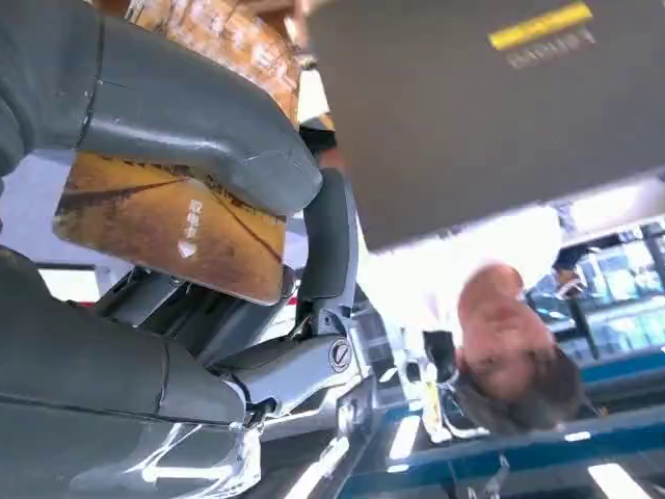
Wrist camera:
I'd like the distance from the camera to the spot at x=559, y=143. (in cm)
34.0 cm
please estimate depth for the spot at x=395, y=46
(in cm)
40.0 cm
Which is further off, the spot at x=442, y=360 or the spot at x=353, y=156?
the spot at x=442, y=360
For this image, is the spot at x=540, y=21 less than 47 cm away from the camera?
yes
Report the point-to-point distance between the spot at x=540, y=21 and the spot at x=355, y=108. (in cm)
16.2 cm
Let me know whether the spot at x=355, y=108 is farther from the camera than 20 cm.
yes
